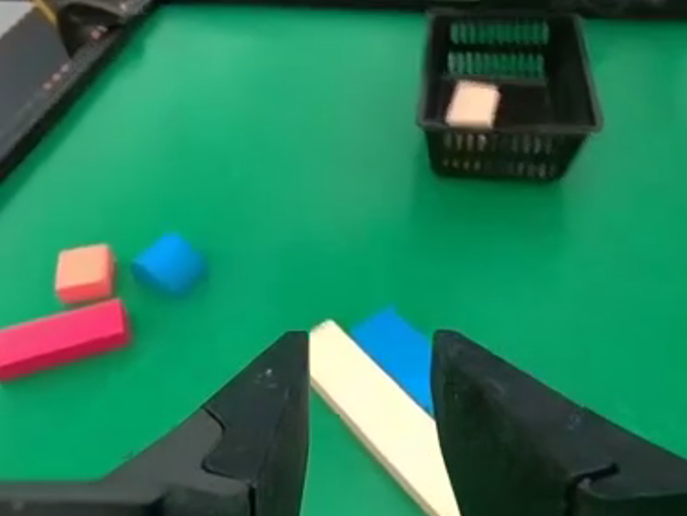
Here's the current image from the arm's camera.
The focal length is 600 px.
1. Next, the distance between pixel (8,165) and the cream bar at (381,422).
35.5 cm.
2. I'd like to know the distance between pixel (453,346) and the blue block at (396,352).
21.2 cm.
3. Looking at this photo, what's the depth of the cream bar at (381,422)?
28.0 cm.
